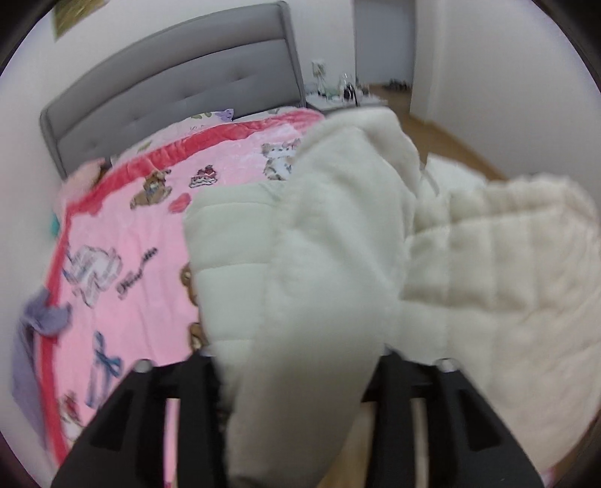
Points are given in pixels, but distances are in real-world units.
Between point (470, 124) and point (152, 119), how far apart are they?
7.321ft

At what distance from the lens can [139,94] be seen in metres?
0.760

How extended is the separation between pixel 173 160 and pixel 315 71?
1.091 meters

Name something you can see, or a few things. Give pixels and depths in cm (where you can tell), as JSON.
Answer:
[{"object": "grey padded headboard", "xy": [180, 94], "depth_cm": 85.2}, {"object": "pink cartoon blanket", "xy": [128, 270], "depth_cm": 46.9}, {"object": "large cream quilted jacket", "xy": [488, 270]}]

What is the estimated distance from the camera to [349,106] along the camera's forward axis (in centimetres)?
107.5

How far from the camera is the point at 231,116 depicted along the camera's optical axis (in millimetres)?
981

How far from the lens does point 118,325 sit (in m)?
0.380

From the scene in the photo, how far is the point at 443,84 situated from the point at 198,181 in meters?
2.084

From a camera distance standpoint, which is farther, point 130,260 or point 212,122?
point 212,122

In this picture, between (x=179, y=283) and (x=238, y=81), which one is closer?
(x=179, y=283)

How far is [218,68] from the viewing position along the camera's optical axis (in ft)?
2.758

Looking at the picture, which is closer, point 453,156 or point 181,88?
point 181,88

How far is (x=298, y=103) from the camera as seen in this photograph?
1108 mm

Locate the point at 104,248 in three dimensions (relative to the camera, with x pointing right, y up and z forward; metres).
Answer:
(-0.596, 0.011, 0.527)

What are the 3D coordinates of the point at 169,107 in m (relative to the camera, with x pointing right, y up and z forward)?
(-0.650, 0.735, 0.862)

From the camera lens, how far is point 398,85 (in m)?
2.317

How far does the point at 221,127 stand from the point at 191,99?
34.5 centimetres

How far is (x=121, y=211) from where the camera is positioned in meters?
0.620
